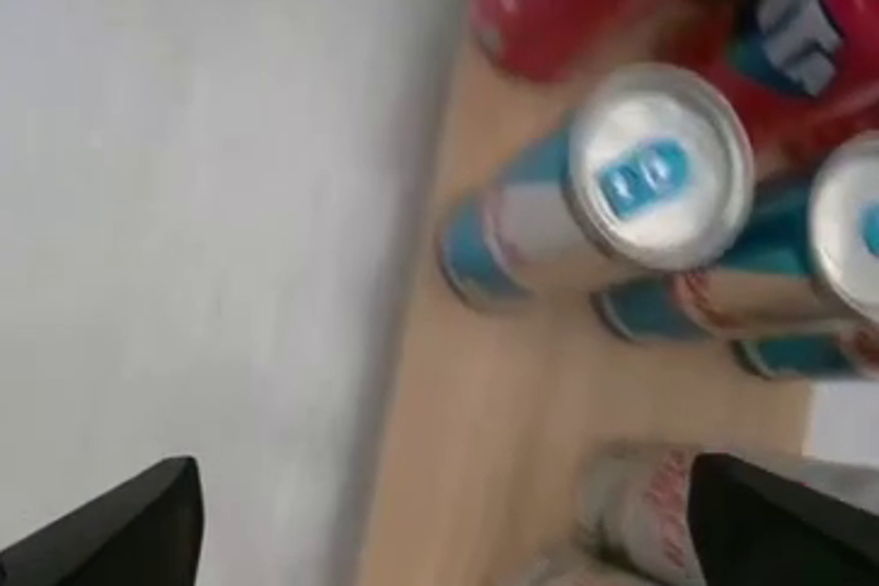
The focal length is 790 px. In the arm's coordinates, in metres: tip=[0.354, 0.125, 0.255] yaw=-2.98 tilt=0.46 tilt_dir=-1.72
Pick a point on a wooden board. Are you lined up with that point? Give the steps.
Wooden board: at (516, 391)
Going straight down, the gripper lands at: (311, 459)
Offset right in the picture ≈ 0.084 m
Offset up in the picture ≈ 0.030 m
Picture right, in the arm's axes = (cos(yaw), sin(yaw)) = (cos(-2.98), sin(-2.98)) = (-0.987, -0.161)
Picture up, in the arm's axes = (-sin(yaw), cos(yaw)) = (0.161, -0.987)
Move = offset right × picture right + offset up × picture up = 0.084 × (-0.987, -0.161) + 0.030 × (0.161, -0.987) = (-0.078, -0.043) m
Target = tip + move = (0.354, 0.125) + (-0.078, -0.043) = (0.276, 0.082) m
Length of the move = √((-0.078)² + (-0.043)²) = 0.089 m
Lined up (within 0.02 m)? 0.089 ≥ 0.02, so no
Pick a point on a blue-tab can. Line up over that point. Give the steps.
Blue-tab can: at (613, 204)
Going straight down, the gripper lands at: (311, 459)
Offset right in the picture ≈ 0.065 m
Offset up in the picture ≈ 0.070 m
Picture right, in the arm's axes = (cos(yaw), sin(yaw)) = (cos(-2.98), sin(-2.98)) = (-0.987, -0.161)
Picture up, in the arm's axes = (-sin(yaw), cos(yaw)) = (0.161, -0.987)
Move = offset right × picture right + offset up × picture up = 0.065 × (-0.987, -0.161) + 0.070 × (0.161, -0.987) = (-0.053, -0.080) m
Target = tip + move = (0.354, 0.125) + (-0.053, -0.080) = (0.301, 0.045) m
Length of the move = √((-0.053)² + (-0.080)²) = 0.096 m
Already lined up (within 0.02 m)? 0.096 ≥ 0.02, so no
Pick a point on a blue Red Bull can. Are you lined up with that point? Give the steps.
Blue Red Bull can: at (851, 253)
Going straight down, the gripper lands at: (311, 459)
Offset right in the picture ≈ 0.136 m
Offset up in the picture ≈ 0.061 m
Picture right, in the arm's axes = (cos(yaw), sin(yaw)) = (cos(-2.98), sin(-2.98)) = (-0.987, -0.161)
Picture up, in the arm's axes = (-sin(yaw), cos(yaw)) = (0.161, -0.987)
Move = offset right × picture right + offset up × picture up = 0.136 × (-0.987, -0.161) + 0.061 × (0.161, -0.987) = (-0.124, -0.082) m
Target = tip + move = (0.354, 0.125) + (-0.124, -0.082) = (0.230, 0.043) m
Length of the move = √((-0.124)² + (-0.082)²) = 0.149 m
Lined up (within 0.02 m)? 0.149 ≥ 0.02, so no
